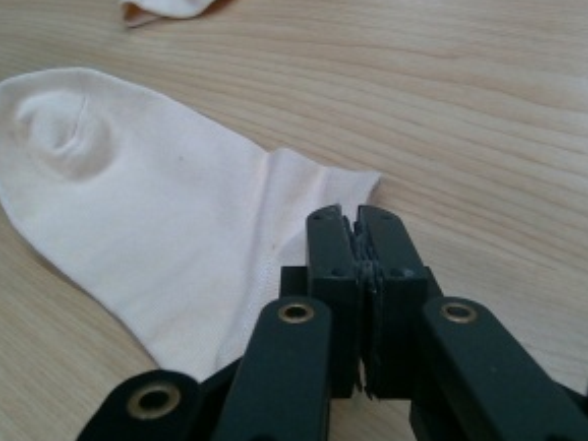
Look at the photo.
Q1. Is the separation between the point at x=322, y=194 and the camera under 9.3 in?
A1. Yes

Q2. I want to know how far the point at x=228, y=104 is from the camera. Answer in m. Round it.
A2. 0.20 m

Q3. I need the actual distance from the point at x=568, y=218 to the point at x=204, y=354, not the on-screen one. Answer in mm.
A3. 114 mm

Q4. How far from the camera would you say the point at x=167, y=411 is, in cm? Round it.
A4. 5 cm

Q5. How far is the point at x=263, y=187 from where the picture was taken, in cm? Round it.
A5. 16 cm

